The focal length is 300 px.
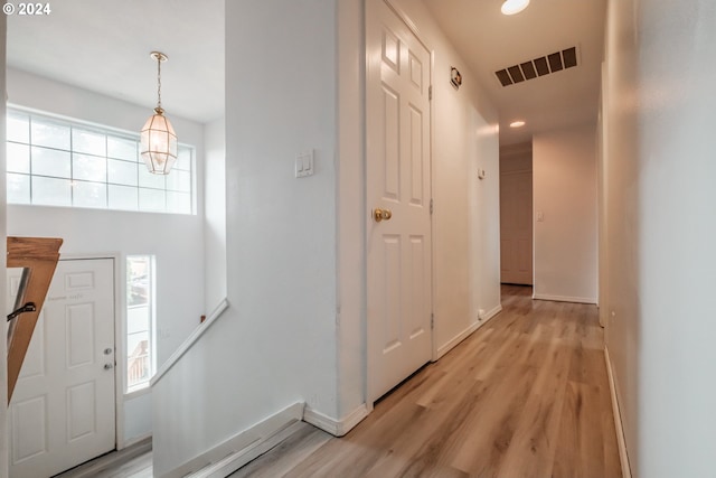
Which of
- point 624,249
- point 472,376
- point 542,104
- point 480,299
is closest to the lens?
point 624,249

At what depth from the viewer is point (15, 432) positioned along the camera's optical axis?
286 centimetres

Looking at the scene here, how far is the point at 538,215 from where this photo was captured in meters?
4.21

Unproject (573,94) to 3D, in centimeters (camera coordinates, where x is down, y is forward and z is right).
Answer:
(-152, 322, 227)

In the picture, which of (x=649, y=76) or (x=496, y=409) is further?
(x=496, y=409)

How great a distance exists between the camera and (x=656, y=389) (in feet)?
2.21

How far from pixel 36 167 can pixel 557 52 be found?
4927mm

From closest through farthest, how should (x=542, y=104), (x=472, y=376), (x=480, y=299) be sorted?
(x=472, y=376)
(x=480, y=299)
(x=542, y=104)

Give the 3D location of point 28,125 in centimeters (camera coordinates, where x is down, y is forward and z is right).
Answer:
(-110, 296, -320)

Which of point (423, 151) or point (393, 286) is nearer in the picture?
point (393, 286)

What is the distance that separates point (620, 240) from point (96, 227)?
176 inches

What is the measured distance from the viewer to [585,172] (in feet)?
12.8

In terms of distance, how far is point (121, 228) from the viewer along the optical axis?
11.6 feet

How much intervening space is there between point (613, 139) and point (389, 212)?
1167 mm

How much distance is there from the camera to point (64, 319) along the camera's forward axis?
3.16 metres

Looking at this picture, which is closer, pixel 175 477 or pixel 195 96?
pixel 175 477

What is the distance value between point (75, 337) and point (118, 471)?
1.49 m

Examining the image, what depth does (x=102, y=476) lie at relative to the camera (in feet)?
10.4

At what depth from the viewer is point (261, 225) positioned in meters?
1.61

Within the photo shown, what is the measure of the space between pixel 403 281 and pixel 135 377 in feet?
12.8

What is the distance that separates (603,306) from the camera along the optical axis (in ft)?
8.62

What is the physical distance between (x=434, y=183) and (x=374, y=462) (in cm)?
161

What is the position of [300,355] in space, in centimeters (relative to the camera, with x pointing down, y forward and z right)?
(54, 141, -27)
